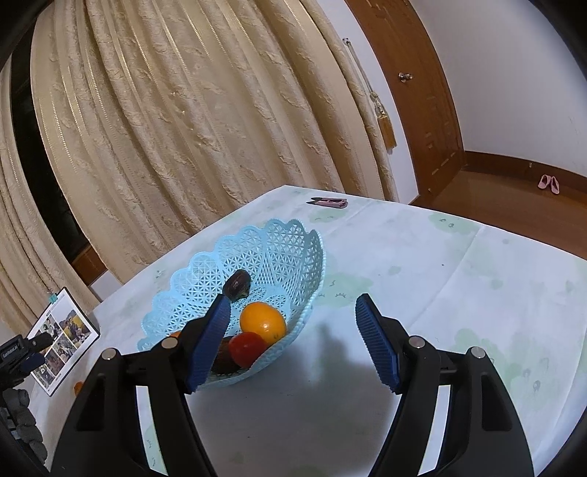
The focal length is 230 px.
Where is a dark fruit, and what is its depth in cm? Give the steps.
Location: (237, 287)
Edge pixels: (229, 277), (248, 295)
Size in pixels = √((248 − 229)² + (295 − 277)²) = 26 px
Real size ≈ 3.0 cm
Distance = focal length × real size ÷ size in pixels = 230 × 3.0 ÷ 26 = 26.5 cm
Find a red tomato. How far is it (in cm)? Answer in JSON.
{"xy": [245, 346], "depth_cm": 14.5}
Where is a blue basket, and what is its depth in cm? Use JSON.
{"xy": [284, 260], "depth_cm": 25.7}
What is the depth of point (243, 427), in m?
0.125
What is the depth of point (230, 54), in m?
0.558
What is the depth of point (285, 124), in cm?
74.0
